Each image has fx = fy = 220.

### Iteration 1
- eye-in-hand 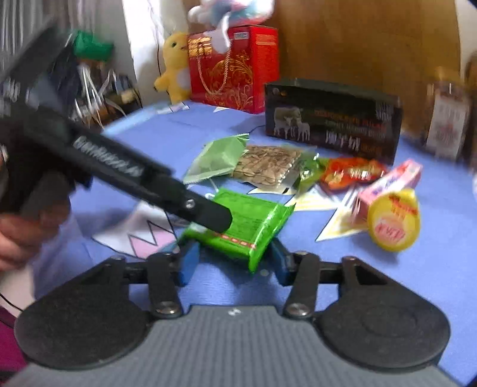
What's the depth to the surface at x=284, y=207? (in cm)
That's 18 cm.

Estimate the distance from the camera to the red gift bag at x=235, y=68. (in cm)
The depth is 42 cm.

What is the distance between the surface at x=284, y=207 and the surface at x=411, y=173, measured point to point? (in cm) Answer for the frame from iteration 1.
Roughly 15 cm.


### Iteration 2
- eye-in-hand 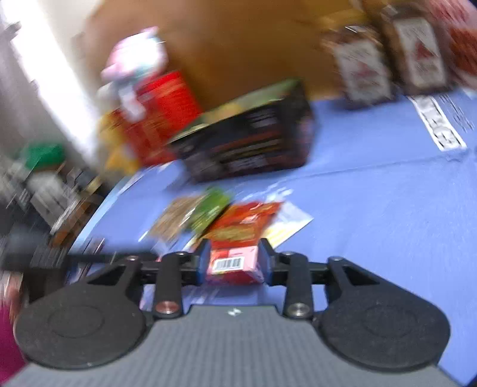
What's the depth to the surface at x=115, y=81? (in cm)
Approximately 38 cm.

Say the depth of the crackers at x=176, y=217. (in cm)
It's about 27 cm away.

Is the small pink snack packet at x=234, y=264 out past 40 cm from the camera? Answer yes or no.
no


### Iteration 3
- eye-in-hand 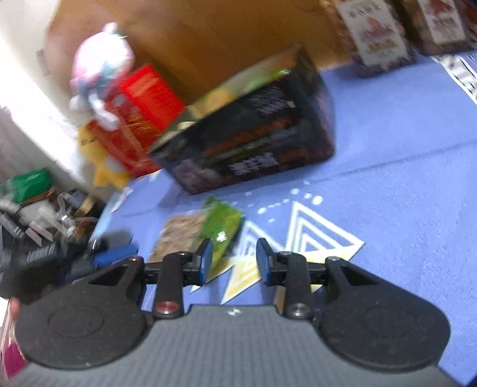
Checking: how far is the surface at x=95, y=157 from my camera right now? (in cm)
Around 49 cm.

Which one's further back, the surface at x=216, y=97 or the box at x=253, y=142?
That's the surface at x=216, y=97.

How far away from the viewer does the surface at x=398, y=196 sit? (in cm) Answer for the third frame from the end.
The camera is 13 cm from the surface at x=398, y=196.

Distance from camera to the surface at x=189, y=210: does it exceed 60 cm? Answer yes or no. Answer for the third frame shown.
no

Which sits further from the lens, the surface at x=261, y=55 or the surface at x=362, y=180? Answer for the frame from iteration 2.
The surface at x=261, y=55 is deeper.

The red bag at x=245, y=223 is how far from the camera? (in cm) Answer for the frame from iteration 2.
21 cm or so.

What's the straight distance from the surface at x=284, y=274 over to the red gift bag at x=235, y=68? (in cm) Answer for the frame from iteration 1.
About 44 cm apart.

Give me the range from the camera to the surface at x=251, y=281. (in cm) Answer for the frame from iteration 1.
That's 15 cm.

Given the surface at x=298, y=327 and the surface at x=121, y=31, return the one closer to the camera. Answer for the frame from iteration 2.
The surface at x=298, y=327 is closest.

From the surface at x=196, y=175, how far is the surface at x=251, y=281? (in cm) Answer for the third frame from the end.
That's roughly 15 cm.

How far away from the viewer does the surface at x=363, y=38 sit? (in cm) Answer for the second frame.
Looks like 20 cm.

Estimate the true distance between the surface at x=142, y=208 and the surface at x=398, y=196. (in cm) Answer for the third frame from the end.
~24 cm

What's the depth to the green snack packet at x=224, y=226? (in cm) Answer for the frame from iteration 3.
The depth is 19 cm.

